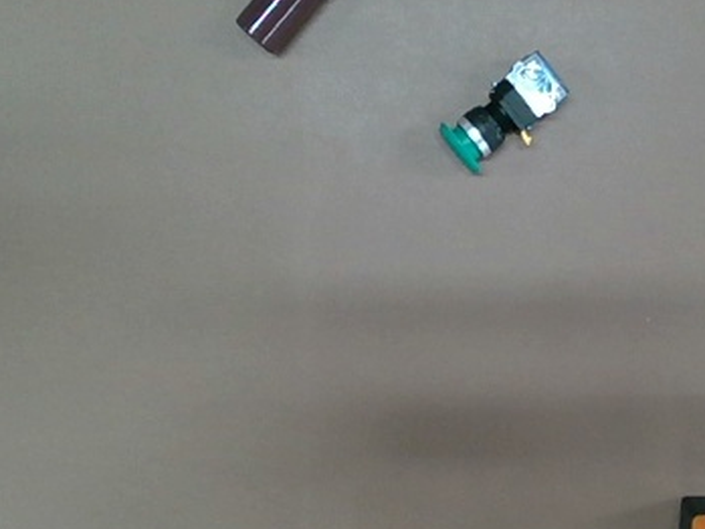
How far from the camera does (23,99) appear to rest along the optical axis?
550mm

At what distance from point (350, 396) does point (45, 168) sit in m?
0.253

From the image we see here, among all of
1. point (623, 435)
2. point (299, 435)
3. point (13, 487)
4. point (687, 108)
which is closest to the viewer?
point (687, 108)

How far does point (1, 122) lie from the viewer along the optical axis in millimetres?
555

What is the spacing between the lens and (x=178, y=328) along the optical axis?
1.829 ft

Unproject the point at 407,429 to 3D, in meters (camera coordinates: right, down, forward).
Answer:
(0.039, 0.115, 0.543)

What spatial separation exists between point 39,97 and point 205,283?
0.524 feet

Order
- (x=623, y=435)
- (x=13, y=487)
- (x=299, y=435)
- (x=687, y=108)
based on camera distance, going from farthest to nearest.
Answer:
(x=13, y=487) > (x=299, y=435) > (x=623, y=435) > (x=687, y=108)

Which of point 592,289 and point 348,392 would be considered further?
point 348,392

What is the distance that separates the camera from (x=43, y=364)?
1.890 ft

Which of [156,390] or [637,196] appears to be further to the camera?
[156,390]

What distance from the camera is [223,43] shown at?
52.5cm

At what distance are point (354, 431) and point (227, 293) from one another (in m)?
0.129

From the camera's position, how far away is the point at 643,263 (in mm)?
501

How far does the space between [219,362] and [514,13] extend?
1.001 feet

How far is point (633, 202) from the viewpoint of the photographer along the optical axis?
1.630 ft

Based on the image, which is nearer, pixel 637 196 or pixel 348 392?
pixel 637 196

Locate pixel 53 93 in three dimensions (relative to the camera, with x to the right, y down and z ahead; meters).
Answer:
(-0.192, -0.110, 0.547)

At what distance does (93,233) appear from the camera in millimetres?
556

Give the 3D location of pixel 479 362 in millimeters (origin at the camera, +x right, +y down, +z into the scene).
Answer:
(88, 67, 528)

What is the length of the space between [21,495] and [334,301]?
0.272 meters

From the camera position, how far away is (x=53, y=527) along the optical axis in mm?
594

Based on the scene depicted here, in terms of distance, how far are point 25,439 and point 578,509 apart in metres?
0.396
